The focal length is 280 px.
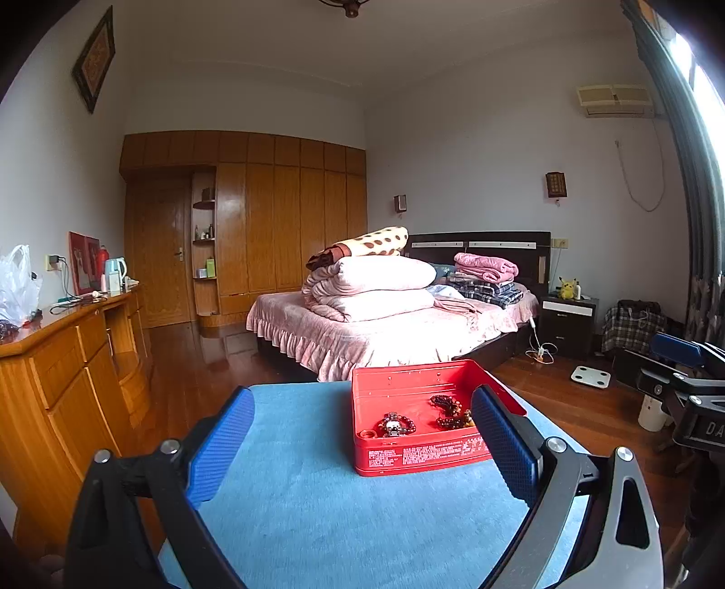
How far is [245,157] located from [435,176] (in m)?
2.446

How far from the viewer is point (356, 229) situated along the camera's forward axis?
414.1 centimetres

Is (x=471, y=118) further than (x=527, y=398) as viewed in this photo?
Yes

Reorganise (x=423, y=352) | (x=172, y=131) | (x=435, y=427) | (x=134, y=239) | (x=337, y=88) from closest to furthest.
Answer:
(x=435, y=427)
(x=423, y=352)
(x=172, y=131)
(x=134, y=239)
(x=337, y=88)

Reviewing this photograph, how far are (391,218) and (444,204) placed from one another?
938 millimetres

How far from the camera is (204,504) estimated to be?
0.241 m

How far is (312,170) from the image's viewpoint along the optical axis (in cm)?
358.2

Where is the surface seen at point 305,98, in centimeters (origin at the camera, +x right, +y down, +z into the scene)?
(-86.1, -317.4, 326.4)

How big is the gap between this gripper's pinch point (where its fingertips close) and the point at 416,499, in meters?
0.255

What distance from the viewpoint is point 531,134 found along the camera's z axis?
2000 millimetres

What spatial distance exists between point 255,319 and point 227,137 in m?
2.495

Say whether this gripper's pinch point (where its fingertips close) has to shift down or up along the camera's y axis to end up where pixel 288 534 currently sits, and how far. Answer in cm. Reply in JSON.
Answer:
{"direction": "down", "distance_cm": 21.3}

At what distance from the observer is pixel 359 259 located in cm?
134.3

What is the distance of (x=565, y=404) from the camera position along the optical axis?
1.208m

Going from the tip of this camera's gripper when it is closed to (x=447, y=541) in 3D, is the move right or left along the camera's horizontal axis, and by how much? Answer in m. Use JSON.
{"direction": "right", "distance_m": 0.090}

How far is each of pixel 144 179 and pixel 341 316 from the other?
352.9cm

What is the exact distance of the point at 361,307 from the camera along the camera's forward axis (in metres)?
1.359

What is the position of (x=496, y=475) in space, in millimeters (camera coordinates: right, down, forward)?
(182, 226, 297)

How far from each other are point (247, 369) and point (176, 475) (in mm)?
2164

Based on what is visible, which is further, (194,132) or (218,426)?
(194,132)

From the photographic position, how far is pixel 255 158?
3083 mm

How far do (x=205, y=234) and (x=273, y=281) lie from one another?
3.638ft

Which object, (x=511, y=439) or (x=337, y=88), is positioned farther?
(x=337, y=88)

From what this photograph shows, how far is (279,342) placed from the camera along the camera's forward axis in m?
1.820

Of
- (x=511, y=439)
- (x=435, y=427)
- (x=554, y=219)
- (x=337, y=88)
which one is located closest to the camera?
(x=511, y=439)

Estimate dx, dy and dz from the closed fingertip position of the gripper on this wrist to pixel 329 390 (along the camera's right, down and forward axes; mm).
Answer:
(-71, 140, 446)

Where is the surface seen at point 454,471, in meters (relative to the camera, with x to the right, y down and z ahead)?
(0.125, 0.222, 0.318)
